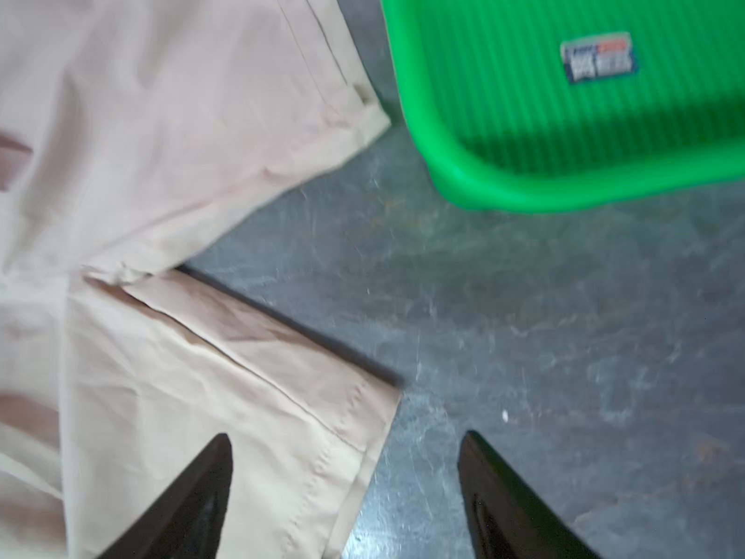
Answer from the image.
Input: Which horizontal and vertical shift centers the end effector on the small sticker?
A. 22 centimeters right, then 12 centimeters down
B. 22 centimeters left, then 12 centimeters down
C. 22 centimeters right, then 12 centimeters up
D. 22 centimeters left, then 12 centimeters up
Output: C
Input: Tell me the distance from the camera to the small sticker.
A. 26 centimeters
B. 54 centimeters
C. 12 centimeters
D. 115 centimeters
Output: A
